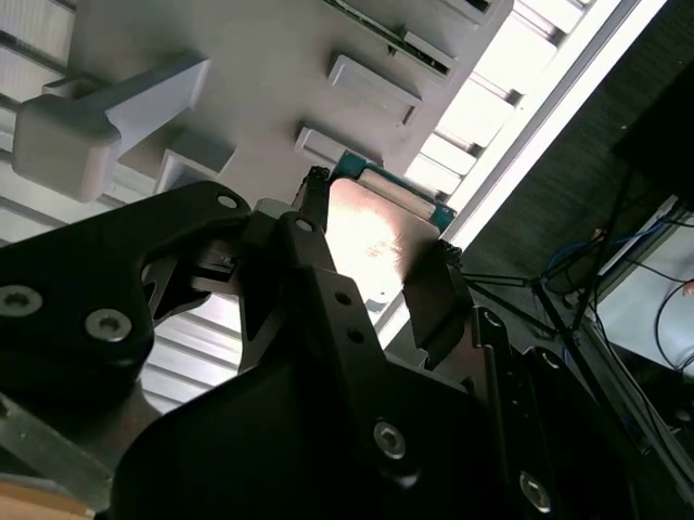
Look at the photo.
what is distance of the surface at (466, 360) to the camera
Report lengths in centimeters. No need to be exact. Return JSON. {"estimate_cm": 10}
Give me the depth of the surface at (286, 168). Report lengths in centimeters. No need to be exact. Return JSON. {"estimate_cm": 29}
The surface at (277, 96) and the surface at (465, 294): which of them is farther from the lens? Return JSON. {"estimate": "surface at (277, 96)"}
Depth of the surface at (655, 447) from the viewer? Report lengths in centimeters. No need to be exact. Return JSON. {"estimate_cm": 92}
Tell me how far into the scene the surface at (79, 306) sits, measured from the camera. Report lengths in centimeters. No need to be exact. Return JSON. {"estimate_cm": 6}
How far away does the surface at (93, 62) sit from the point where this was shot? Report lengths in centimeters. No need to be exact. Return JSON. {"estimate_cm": 26}
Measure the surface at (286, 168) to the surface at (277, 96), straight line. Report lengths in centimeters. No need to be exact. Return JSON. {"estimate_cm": 5}
